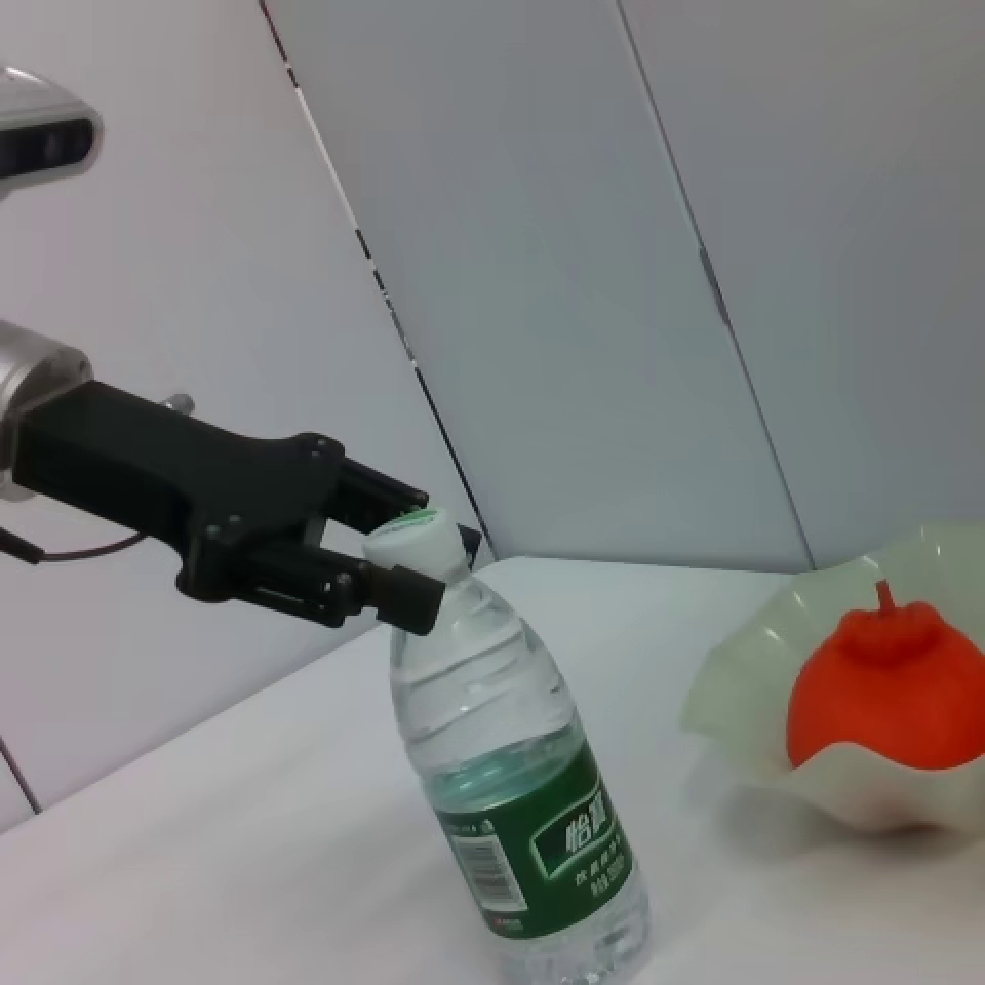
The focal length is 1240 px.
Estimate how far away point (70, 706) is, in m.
0.891
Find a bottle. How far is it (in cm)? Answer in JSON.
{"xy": [511, 780], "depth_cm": 42.3}
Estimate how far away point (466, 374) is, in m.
1.004
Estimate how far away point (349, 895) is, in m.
0.592
